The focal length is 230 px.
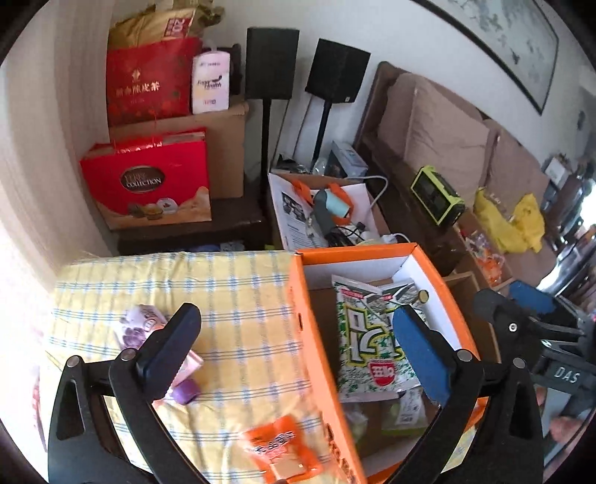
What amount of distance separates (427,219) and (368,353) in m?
0.42

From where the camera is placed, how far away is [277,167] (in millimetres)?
883

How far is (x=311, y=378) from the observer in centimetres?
20.6

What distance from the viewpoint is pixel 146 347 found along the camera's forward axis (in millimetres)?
65

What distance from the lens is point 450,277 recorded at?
1.471 ft

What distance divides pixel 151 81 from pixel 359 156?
2.570ft

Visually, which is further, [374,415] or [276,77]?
[276,77]

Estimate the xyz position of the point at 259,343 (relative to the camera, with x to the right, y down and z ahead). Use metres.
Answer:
(-0.041, 0.116, 0.239)

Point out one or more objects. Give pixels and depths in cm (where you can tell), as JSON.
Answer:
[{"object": "orange snack packet", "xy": [283, 447]}, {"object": "purple drink pouch", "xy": [149, 328]}, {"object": "yellow checked cloth", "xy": [238, 298], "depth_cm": 27.2}, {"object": "white bag", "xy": [367, 347], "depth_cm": 21.2}]

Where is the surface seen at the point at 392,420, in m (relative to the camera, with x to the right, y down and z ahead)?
(0.099, 0.186, 0.167)

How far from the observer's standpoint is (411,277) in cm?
29.5

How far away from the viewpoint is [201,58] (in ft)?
1.25

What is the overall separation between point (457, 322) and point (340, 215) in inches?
18.92

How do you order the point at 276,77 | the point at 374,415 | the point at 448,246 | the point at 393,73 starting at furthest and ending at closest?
the point at 393,73 > the point at 276,77 > the point at 448,246 > the point at 374,415

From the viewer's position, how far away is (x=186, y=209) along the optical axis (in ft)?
1.76

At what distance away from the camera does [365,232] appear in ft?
2.20

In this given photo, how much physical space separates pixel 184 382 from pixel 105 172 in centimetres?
48.7
